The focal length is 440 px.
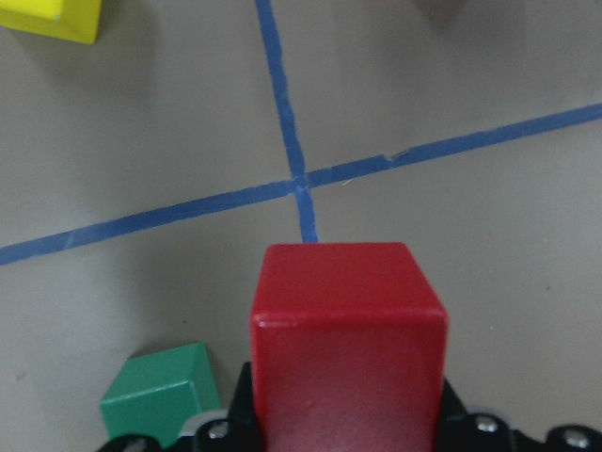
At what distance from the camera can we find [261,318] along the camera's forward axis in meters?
0.104

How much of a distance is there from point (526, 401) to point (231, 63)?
0.990 ft

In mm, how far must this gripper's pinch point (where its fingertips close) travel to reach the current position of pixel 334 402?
52

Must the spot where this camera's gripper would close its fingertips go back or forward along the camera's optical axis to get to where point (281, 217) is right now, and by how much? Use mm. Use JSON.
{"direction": "forward", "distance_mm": 108}

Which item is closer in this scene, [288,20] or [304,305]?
[304,305]

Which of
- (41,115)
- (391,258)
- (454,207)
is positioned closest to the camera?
(391,258)

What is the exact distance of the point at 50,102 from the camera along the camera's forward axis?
24.3 centimetres

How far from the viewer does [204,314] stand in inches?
10.70

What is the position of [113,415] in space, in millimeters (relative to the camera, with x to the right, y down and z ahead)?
(-97, 96, 223)

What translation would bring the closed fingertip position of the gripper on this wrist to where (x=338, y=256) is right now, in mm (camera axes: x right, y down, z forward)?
(-2, -49, -28)

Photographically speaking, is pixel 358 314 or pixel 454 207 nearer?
pixel 358 314

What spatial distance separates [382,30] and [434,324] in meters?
0.211

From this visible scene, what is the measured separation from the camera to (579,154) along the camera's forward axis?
0.287 metres

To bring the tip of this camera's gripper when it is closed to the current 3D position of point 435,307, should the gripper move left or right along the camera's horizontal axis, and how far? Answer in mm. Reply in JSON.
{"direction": "right", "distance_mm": 19}

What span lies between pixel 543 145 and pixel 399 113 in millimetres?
99

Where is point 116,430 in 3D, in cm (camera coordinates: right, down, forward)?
(-9.7, 10.5, 22.4)

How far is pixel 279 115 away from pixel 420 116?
0.287 ft

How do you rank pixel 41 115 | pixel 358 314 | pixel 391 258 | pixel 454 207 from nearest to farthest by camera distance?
pixel 358 314
pixel 391 258
pixel 41 115
pixel 454 207

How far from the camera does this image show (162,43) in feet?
0.806

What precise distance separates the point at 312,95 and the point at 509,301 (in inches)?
7.47

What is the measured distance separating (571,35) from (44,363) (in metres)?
0.385

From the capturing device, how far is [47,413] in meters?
0.269

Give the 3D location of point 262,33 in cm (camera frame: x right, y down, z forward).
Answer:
(-2.3, -11.2, 25.2)

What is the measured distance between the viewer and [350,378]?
0.108m

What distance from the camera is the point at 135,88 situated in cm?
24.8

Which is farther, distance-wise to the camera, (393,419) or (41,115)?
(41,115)

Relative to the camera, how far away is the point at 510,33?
0.883 feet
